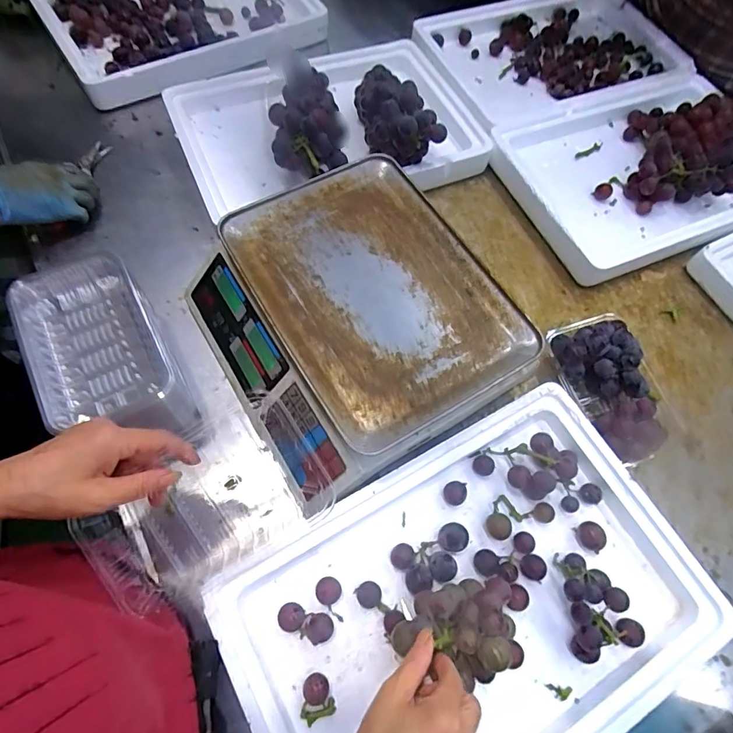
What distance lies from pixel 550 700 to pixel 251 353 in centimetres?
47.0

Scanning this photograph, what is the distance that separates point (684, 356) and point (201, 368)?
2.121 ft

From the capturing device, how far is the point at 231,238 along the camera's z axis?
532 millimetres

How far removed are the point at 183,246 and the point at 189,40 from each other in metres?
0.444

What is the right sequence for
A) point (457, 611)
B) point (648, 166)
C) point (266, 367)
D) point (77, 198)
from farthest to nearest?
1. point (648, 166)
2. point (77, 198)
3. point (266, 367)
4. point (457, 611)

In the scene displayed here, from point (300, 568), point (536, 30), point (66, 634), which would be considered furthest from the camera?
point (536, 30)

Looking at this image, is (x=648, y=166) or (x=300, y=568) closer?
(x=300, y=568)

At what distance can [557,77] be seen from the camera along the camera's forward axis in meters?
0.850

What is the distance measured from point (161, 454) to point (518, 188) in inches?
25.10

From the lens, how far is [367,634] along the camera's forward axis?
1.484 feet

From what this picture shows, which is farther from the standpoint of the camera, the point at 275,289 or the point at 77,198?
the point at 77,198

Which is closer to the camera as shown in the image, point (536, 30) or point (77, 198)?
point (77, 198)

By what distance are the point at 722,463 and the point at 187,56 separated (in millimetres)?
1049

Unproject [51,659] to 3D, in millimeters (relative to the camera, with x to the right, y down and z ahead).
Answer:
(-163, 152, 237)

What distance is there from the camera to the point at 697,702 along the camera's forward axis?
0.479m

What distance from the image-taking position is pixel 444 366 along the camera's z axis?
47.8cm

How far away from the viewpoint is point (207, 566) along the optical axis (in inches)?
18.68

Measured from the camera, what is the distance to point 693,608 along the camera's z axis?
480mm

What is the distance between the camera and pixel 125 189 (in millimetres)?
707

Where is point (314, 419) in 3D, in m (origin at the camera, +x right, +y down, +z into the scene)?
(-0.054, 0.055, 0.475)

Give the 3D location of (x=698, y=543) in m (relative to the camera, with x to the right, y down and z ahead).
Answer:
(0.386, 0.206, 0.531)

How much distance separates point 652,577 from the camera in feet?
1.625

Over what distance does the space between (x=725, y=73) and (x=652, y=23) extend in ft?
0.591
